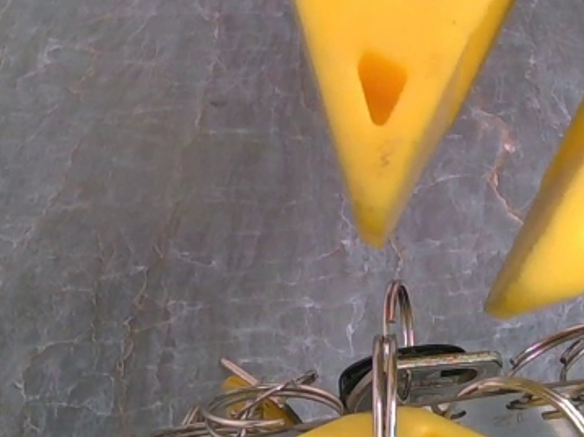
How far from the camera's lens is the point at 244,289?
282 mm

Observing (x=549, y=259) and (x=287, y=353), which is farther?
(x=287, y=353)

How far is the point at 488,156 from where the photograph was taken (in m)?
0.322

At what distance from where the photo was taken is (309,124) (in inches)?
13.27

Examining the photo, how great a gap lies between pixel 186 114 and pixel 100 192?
0.202 ft

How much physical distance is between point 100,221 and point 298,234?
0.297ft

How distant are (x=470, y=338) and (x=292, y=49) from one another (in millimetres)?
198

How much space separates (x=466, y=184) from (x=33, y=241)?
203 mm

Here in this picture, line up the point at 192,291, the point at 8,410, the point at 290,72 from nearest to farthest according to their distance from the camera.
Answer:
the point at 8,410 → the point at 192,291 → the point at 290,72

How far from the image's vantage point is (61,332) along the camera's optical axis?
27.4 cm

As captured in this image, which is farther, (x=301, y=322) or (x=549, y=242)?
(x=301, y=322)

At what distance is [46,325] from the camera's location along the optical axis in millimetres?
276

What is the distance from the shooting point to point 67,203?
0.311m

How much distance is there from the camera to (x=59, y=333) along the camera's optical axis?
0.898ft

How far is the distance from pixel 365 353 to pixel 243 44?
0.199m

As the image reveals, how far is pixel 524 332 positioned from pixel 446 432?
20.2 cm

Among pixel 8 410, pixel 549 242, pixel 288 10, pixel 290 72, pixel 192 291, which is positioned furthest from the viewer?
pixel 288 10

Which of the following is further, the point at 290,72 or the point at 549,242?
the point at 290,72

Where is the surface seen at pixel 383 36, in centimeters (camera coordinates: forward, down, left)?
(5.9, -1.7, -0.9)

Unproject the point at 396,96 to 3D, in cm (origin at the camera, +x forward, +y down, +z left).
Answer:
(6.1, -1.2, -1.0)

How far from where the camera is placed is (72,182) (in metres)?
0.318

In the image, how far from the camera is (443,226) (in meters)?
0.299

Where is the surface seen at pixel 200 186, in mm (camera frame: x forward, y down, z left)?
(315, -16, 43)
